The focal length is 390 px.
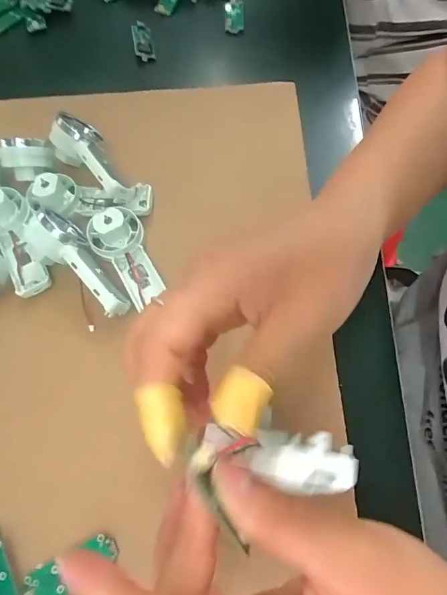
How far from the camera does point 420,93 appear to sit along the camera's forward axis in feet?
0.871

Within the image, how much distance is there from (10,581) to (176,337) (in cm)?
18.4

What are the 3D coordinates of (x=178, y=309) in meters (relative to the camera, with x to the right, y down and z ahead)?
(-0.016, 0.004, 0.142)

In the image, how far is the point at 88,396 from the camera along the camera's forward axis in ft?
0.880

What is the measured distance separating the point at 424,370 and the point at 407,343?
0.077ft

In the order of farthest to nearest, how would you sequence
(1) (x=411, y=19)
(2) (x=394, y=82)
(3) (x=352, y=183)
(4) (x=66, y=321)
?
(2) (x=394, y=82)
(1) (x=411, y=19)
(4) (x=66, y=321)
(3) (x=352, y=183)

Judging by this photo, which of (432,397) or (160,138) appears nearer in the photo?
(432,397)

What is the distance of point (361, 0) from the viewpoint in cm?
49.8

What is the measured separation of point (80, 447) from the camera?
0.252m

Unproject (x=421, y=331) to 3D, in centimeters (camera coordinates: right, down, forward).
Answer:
(15.4, 2.7, 30.6)

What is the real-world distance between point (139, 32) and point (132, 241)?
251 millimetres

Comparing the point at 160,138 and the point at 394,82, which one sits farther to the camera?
the point at 394,82

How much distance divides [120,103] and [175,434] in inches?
13.15

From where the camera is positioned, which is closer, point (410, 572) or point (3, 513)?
point (410, 572)

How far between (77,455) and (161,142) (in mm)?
270

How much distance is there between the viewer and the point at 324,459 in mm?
119

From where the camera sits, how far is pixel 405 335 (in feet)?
1.005

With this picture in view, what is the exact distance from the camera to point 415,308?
322 mm

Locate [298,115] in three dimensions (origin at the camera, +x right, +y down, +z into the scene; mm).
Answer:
(65, -158, 342)

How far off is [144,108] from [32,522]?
337 mm

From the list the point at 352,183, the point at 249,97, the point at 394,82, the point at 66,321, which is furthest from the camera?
the point at 394,82

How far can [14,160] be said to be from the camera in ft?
0.978

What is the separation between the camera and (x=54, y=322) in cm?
28.2
